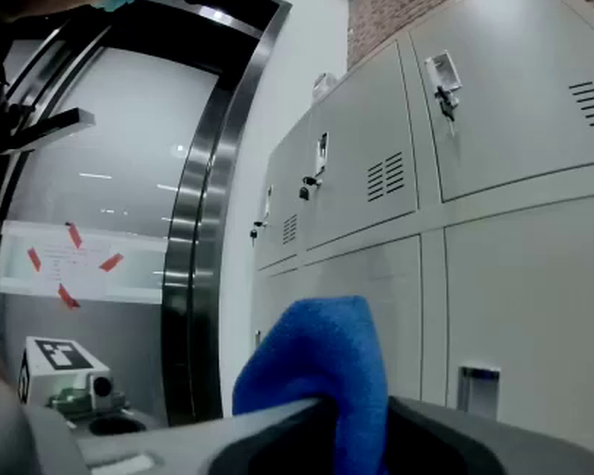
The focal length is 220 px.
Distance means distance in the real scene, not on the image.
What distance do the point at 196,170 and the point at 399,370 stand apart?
1010mm

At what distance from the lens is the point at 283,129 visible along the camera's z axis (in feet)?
3.08

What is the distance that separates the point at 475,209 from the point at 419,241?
73 mm

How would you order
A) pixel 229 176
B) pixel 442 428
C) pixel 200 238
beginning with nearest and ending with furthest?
pixel 442 428 < pixel 200 238 < pixel 229 176

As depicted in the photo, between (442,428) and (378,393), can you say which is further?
(378,393)

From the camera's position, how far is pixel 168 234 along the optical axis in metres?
0.85

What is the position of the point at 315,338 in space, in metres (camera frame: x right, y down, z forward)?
(0.007, 0.044, 0.090)

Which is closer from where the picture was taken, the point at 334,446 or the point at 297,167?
the point at 334,446

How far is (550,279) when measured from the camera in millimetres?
101

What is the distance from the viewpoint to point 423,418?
5.3 centimetres

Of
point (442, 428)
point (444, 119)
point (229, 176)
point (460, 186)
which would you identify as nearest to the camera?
point (442, 428)

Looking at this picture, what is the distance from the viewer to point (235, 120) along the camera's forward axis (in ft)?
2.86

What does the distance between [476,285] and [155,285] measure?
942 millimetres

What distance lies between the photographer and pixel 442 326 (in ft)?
0.58

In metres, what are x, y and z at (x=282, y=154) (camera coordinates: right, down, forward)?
(-0.054, -0.275, 0.751)

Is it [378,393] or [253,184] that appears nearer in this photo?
[378,393]

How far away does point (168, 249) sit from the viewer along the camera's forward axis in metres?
0.83

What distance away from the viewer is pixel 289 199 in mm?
599

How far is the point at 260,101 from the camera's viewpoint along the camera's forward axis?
956mm

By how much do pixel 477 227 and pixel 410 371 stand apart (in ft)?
0.58

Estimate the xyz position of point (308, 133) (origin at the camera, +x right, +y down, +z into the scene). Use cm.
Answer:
(2.2, -28.4, 60.5)

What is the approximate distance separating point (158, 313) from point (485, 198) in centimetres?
96.0

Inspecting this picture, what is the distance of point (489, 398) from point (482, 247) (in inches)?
5.82
